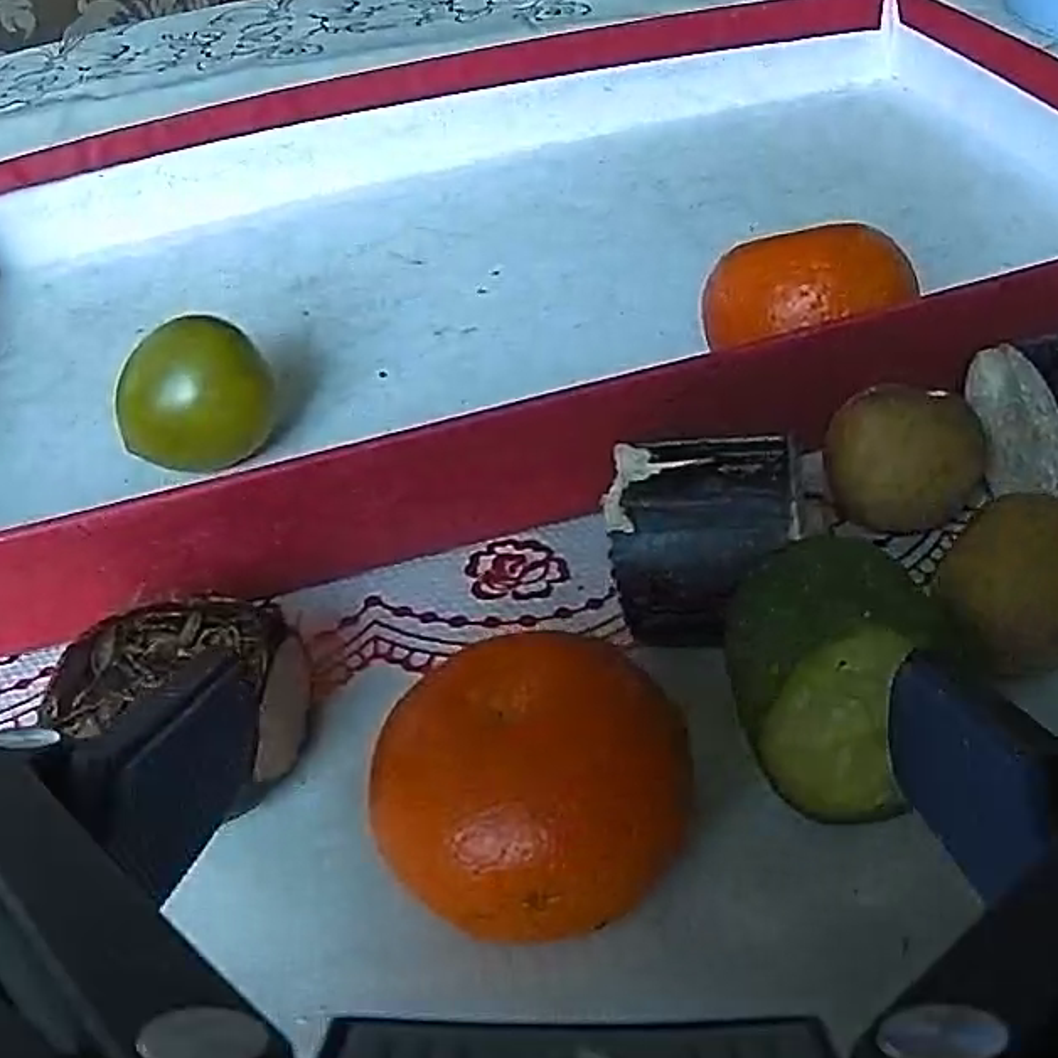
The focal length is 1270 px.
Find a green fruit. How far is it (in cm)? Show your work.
Position in the image: (196, 391)
Opposite edges: (113, 394), (277, 394)
Span in pixels = 277 - 113 = 164 px
True span ≈ 3.5 cm
Depth = focal length × true span / span in pixels = 1270 × 3.5 / 164 = 27.1 cm
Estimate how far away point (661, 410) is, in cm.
22.6
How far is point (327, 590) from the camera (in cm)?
22.9
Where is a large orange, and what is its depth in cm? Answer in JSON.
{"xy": [533, 787], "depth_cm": 14.9}
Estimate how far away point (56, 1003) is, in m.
0.065
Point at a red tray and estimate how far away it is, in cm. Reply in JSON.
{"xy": [524, 467], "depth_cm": 22.6}
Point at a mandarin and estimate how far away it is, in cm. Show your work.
Position in the image: (811, 282)
Opposite edges: (701, 307), (903, 253)
Span in pixels = √((903 - 701)² + (307 - 253)²) = 209 px
True span ≈ 4.3 cm
Depth = focal length × true span / span in pixels = 1270 × 4.3 / 209 = 26.1 cm
